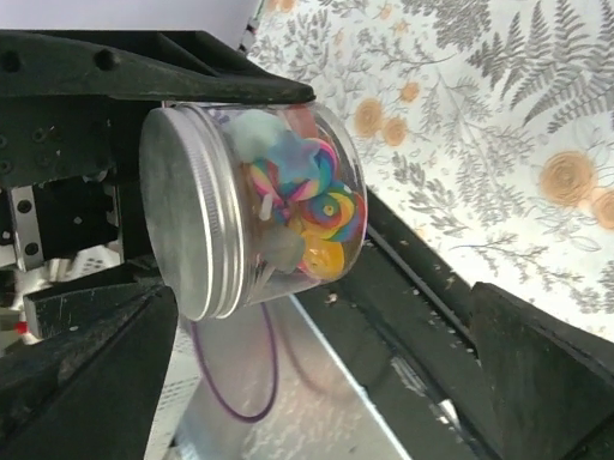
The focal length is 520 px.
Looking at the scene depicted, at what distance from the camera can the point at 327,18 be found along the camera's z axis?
0.580 meters

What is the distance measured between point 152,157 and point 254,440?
1.764ft

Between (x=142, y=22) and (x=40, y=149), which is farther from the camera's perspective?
(x=142, y=22)

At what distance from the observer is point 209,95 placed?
20.8 centimetres

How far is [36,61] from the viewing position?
0.193 meters

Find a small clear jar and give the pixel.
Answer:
[292, 227]

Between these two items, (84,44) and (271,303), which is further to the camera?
(271,303)

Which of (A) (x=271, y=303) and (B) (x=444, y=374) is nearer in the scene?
(B) (x=444, y=374)

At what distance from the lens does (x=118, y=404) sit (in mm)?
109

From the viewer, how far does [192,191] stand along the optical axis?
6.79 inches

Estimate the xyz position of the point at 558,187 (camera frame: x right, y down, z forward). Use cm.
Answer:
(18.4, -3.1, 37.2)

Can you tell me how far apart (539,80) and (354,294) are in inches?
10.31

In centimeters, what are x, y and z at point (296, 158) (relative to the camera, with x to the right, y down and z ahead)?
(-0.3, -2.5, 18.5)

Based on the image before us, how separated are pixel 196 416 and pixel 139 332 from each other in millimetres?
714

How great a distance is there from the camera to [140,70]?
205 millimetres

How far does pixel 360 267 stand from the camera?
0.524m

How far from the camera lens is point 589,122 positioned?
35.6 centimetres

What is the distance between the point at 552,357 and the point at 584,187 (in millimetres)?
309
